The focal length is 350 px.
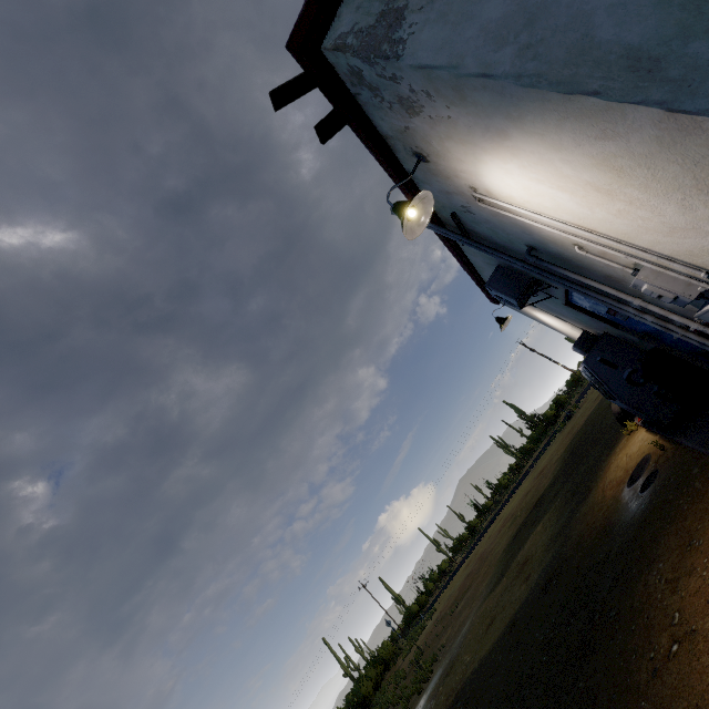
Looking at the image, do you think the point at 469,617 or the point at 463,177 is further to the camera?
the point at 469,617

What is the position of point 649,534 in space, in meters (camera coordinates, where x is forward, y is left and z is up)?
(4.12, -3.44, -2.09)

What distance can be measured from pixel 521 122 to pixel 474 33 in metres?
0.54

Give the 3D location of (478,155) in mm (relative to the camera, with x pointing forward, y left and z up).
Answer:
(2777, -968, 1558)

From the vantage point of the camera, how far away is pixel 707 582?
2752 millimetres

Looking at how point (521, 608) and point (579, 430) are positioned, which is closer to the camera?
point (521, 608)

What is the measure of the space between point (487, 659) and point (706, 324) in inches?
332

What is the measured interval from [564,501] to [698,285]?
1000 centimetres

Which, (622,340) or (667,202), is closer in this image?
(667,202)

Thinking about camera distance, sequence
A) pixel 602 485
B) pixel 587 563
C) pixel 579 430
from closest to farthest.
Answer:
pixel 587 563 < pixel 602 485 < pixel 579 430

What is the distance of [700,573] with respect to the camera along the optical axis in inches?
114

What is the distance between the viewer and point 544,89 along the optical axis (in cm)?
178

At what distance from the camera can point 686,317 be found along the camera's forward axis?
3568 mm

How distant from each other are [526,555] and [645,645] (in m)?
9.17

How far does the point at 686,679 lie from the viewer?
2.39m

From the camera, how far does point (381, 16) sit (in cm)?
231

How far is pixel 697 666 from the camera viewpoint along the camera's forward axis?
2.37m

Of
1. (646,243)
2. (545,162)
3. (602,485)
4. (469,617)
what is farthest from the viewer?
(469,617)

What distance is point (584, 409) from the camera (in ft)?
75.9

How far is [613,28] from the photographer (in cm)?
164

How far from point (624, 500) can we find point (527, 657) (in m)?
2.91

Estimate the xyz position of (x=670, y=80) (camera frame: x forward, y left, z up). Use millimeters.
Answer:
(1512, -1349, 1169)

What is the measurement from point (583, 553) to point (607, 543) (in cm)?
114
